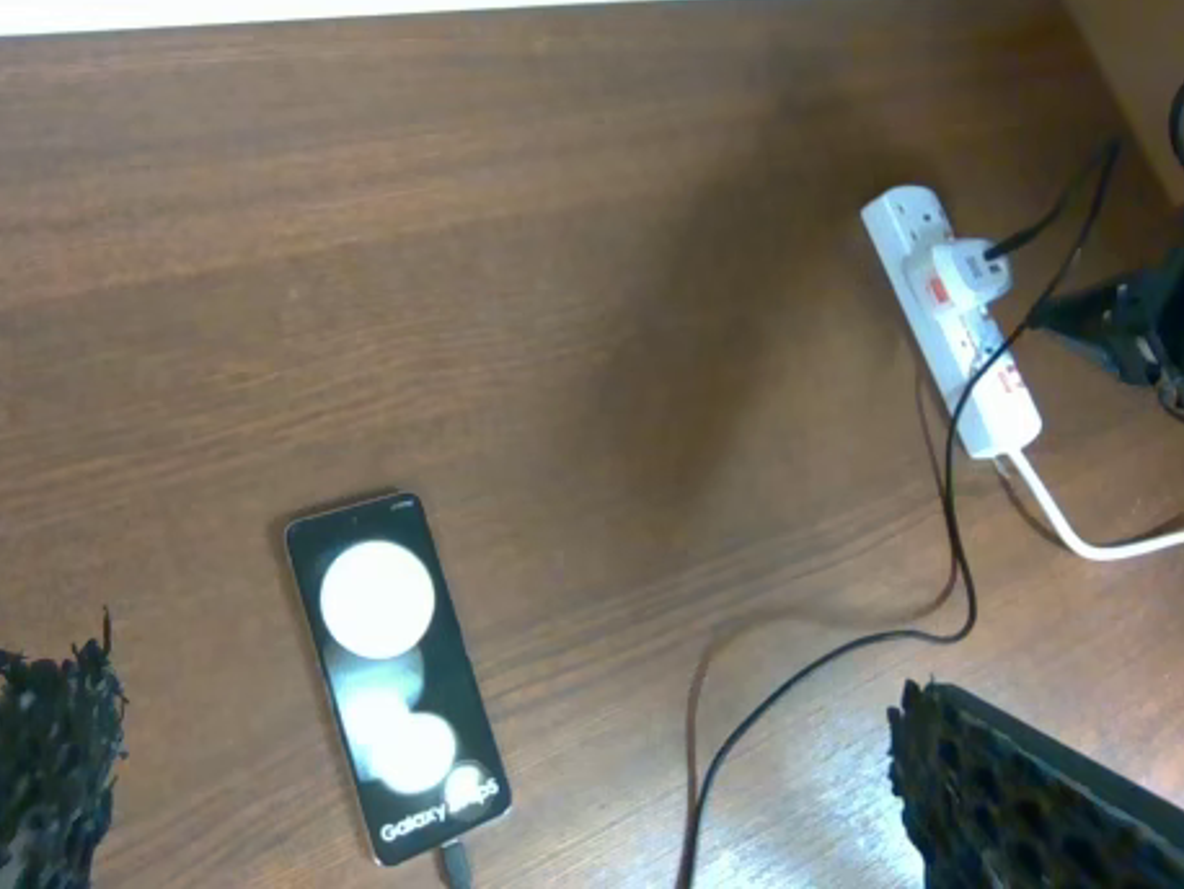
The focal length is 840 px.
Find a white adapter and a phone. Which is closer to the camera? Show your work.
White adapter: pixel (944, 272), depth: about 56.8 cm
Phone: pixel (433, 789), depth: about 39.7 cm
Comparison: 39.7 < 56.8
Closer to the camera: phone
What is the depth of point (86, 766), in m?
0.09
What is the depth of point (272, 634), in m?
0.40
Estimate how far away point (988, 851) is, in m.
0.08
